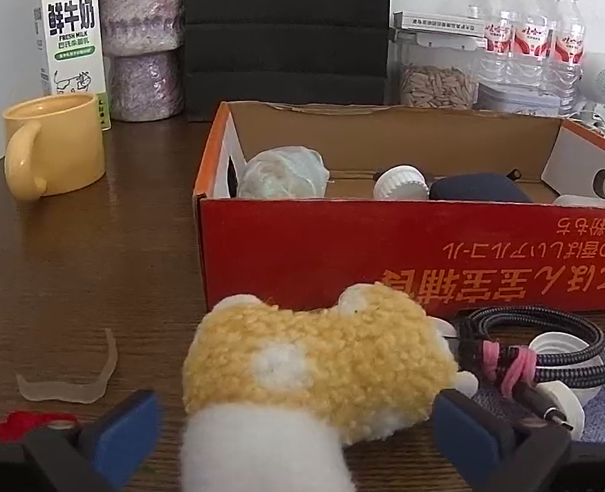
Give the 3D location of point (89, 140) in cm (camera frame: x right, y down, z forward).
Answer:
(-19.3, -9.7, 43.6)

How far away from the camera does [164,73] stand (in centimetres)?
63.5

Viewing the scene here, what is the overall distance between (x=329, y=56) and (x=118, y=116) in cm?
29.0

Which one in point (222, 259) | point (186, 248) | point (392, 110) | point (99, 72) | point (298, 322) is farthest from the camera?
point (99, 72)

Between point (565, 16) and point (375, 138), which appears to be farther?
point (565, 16)

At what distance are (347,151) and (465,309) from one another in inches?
8.91

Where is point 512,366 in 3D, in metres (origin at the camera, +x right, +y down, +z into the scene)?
(0.089, 0.050, 0.202)

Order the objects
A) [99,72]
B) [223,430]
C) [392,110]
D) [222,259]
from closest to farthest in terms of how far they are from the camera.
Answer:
[223,430] < [222,259] < [392,110] < [99,72]

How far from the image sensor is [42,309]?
27.8 cm

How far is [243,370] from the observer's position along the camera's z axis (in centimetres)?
16.1

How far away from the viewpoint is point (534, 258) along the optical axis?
0.253m

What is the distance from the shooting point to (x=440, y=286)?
25.6 centimetres

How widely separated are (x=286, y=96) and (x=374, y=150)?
0.736ft

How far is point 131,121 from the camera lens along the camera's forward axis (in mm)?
650

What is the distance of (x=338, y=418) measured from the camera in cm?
16.0

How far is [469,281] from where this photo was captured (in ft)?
0.841

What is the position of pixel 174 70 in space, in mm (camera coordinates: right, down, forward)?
(-168, -232, 642)

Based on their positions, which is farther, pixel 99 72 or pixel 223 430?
pixel 99 72

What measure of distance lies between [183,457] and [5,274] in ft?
0.766

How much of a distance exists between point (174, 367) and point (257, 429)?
0.347ft

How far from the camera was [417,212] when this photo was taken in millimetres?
234

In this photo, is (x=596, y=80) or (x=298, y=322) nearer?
(x=298, y=322)

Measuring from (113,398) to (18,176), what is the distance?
0.781ft
